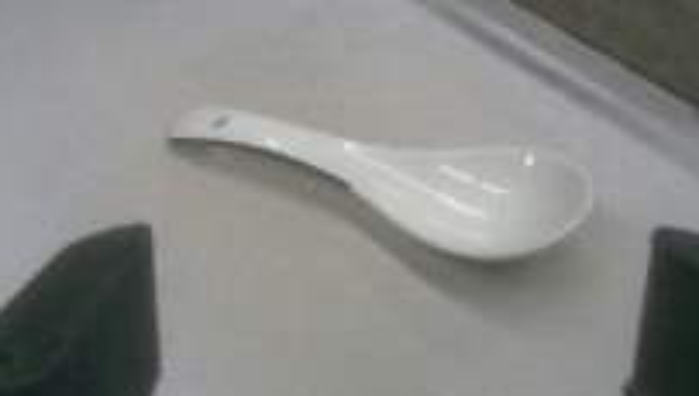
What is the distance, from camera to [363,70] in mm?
269

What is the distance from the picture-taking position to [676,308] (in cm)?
9.4

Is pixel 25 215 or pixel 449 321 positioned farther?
pixel 25 215

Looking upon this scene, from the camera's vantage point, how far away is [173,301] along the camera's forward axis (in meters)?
0.208

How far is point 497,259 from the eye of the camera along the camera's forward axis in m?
0.211

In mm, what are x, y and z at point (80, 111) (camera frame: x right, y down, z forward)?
(-94, -30, 260)

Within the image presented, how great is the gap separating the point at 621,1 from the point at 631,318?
0.355 ft

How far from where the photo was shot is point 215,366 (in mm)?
194

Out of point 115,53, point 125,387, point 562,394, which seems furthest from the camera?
point 115,53

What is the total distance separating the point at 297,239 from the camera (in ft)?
0.722

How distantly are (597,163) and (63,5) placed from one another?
0.215 metres

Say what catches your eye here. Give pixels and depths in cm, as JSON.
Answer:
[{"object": "white ceramic spoon", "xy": [428, 184], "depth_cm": 22.9}]

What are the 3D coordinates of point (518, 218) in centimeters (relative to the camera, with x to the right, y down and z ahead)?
(4.9, 0.6, 21.8)

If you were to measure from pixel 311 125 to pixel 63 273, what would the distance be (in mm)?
174

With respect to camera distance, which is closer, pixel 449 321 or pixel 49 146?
pixel 449 321

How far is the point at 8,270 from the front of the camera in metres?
0.216

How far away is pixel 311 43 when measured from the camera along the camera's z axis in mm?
280

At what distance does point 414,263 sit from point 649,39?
0.110 meters
